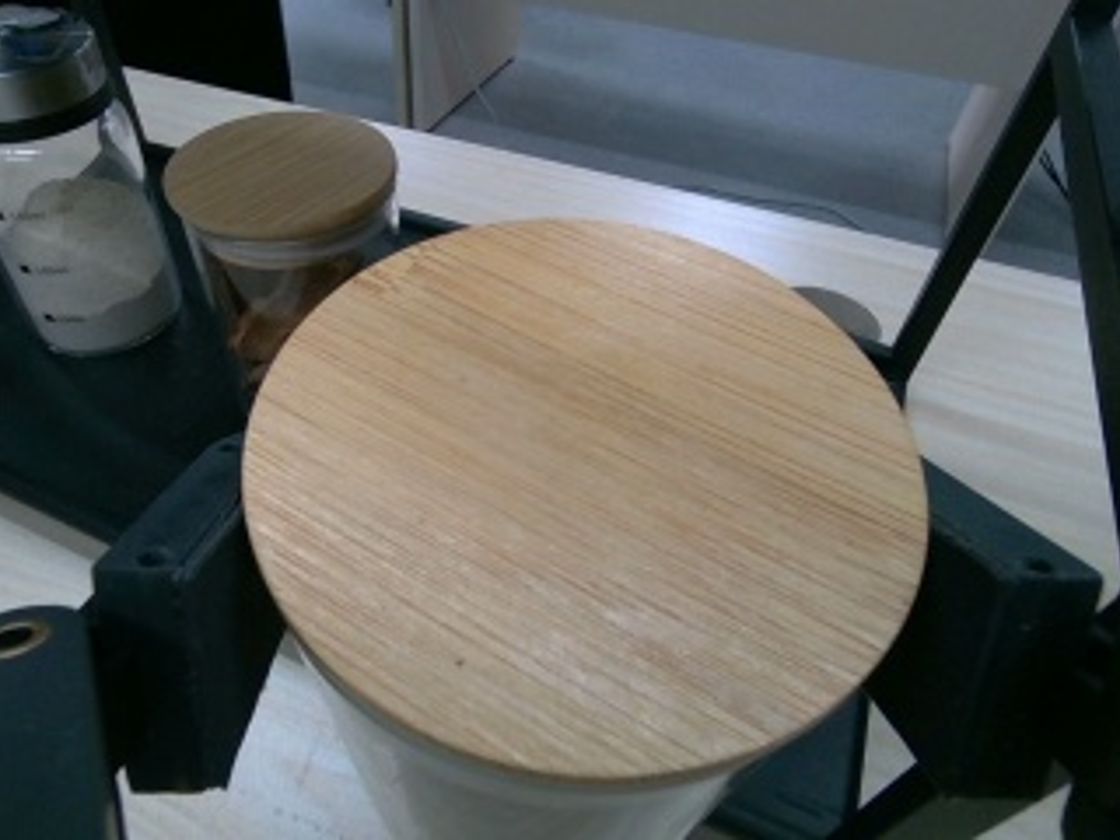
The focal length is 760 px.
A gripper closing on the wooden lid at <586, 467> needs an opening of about 57 mm.
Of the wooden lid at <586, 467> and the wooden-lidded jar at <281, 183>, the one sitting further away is the wooden-lidded jar.
